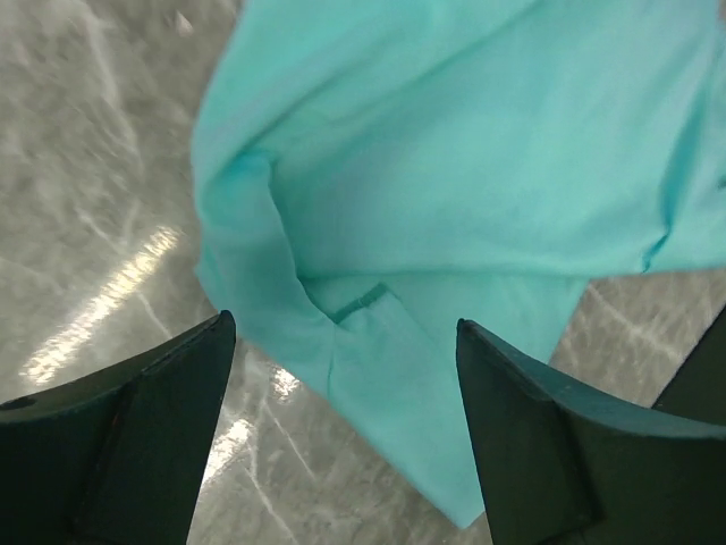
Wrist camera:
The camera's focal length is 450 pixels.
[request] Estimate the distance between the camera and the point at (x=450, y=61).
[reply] around 27.5 centimetres
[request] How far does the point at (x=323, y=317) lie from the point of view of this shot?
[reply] around 24.5 centimetres
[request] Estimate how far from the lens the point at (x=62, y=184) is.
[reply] around 21.8 centimetres
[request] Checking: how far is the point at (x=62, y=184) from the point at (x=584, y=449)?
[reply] around 24.8 centimetres
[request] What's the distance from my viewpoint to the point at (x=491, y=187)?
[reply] around 29.0 centimetres
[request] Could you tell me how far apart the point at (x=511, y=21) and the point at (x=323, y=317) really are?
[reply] around 22.6 centimetres
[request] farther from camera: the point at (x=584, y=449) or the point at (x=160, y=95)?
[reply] the point at (x=160, y=95)
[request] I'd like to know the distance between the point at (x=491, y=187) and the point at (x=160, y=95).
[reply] around 20.2 centimetres
